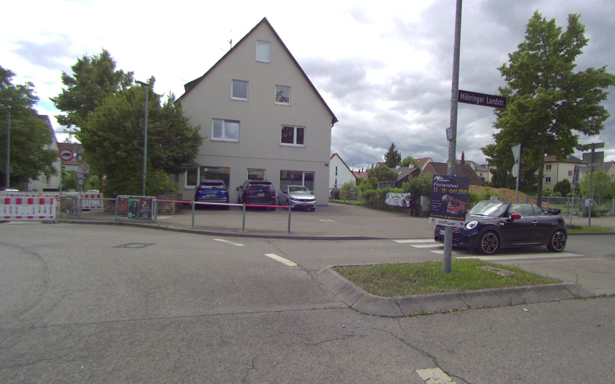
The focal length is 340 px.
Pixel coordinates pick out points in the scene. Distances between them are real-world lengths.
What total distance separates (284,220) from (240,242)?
4.75 meters

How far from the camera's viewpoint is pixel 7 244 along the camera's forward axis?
8672 millimetres

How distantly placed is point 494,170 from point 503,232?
79.8m

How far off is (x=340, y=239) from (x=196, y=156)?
1514 centimetres

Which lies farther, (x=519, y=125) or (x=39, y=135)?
(x=39, y=135)

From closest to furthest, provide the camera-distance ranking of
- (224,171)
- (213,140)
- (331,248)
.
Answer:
(331,248), (213,140), (224,171)

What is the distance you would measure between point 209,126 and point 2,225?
12574 millimetres

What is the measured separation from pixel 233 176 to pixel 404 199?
11462mm

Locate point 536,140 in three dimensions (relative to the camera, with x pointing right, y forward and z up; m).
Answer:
(11.33, 16.45, 2.45)

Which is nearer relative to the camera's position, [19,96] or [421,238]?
[421,238]

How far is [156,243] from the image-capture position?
353 inches

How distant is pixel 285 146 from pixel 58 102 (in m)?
17.1

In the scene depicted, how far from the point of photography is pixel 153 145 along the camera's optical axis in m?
17.2

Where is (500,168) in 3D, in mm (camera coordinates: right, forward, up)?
(45147, 77914, 5294)

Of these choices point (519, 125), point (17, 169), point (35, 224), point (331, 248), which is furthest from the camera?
point (17, 169)

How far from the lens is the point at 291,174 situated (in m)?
29.6

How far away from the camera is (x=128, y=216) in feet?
44.9

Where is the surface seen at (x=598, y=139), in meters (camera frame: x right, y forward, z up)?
(14.02, 15.92, 2.43)

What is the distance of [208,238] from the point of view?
10.3m

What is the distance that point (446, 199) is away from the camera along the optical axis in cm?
570

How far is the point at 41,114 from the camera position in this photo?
5292 centimetres

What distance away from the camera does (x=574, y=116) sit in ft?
48.5

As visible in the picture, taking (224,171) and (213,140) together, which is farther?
(224,171)
